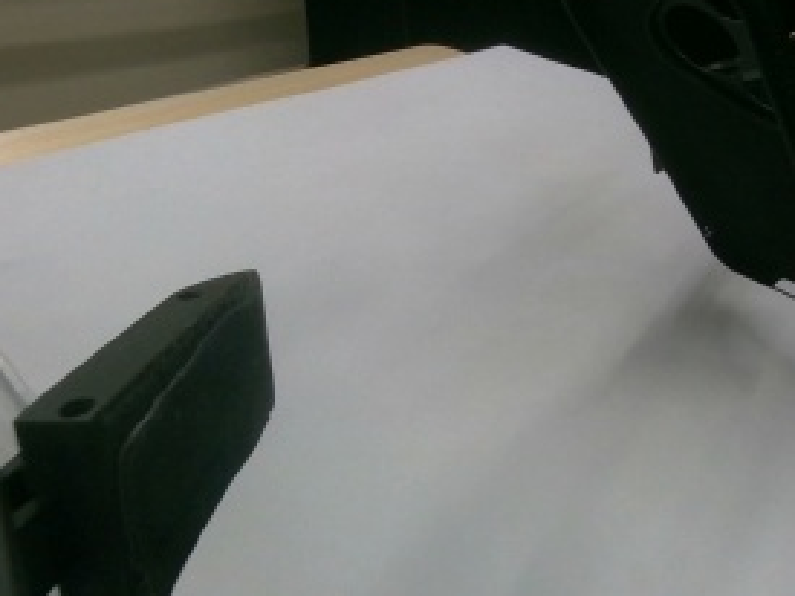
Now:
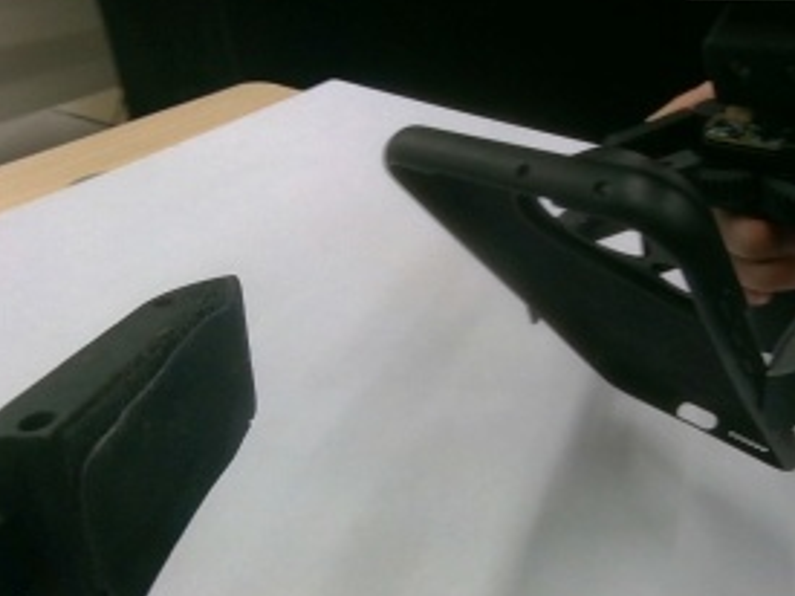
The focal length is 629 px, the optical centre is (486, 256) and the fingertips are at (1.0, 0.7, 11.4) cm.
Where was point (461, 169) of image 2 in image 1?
out of view
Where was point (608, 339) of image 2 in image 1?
[721, 203]
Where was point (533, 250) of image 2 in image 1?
[659, 86]
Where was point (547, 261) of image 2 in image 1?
[670, 97]
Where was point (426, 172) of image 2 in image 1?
out of view
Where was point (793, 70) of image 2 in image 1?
out of view
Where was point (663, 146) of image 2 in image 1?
out of view
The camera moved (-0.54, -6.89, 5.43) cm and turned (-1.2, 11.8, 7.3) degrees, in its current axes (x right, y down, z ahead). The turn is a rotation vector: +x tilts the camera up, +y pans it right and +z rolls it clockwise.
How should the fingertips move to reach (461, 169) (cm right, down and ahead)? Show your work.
Match in image 1: out of view, so can't triangulate
Depth ≈ 12.8 cm
Right of the camera = (x - centre x) × depth / focal length = (461 - 486) × 12.8 / 629 = -0.5 cm
Down from the camera = (y - centre y) × depth / focal length = (169 - 256) × 12.8 / 629 = -1.8 cm
Offset = (right, down, depth) - fingertips = (-0.5, -1.8, 12.8) - (1.0, 0.7, 11.4) = (-1.5, -2.5, 1.4) cm
Between the fingers? no
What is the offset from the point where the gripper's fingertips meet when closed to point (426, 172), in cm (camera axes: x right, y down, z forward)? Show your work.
Match in image 1: out of view, so can't triangulate
Depth ≈ 13.8 cm
Right of the camera = (x - centre x) × depth / focal length = (426 - 486) × 13.8 / 629 = -1.3 cm
Down from the camera = (y - centre y) × depth / focal length = (172 - 256) × 13.8 / 629 = -1.8 cm
Offset = (right, down, depth) - fingertips = (-1.3, -1.8, 13.8) - (1.0, 0.7, 11.4) = (-2.3, -2.5, 2.4) cm
Between the fingers? no
